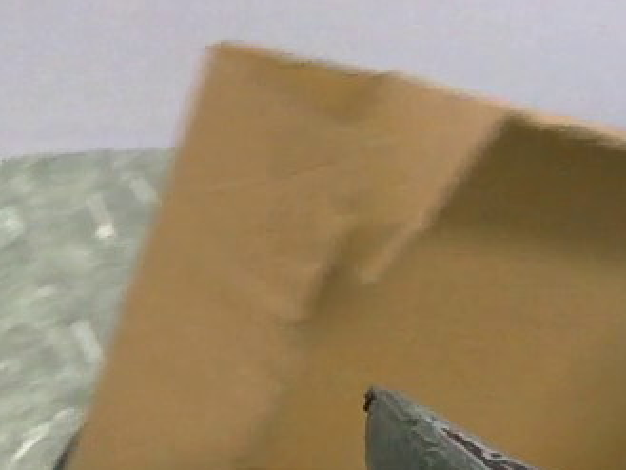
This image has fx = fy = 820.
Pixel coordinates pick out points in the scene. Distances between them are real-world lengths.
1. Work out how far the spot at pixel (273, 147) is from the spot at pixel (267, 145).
0.2 centimeters
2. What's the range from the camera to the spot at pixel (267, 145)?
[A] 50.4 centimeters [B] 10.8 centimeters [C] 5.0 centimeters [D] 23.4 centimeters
D
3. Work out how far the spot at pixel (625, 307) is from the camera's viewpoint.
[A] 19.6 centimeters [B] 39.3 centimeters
B
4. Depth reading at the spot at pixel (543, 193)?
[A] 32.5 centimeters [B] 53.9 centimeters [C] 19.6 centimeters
A
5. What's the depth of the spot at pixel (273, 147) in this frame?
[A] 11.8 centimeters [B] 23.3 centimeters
B
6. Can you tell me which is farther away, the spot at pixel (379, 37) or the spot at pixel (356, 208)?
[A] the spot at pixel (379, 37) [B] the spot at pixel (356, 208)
A
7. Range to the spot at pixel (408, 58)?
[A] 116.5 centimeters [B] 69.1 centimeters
B
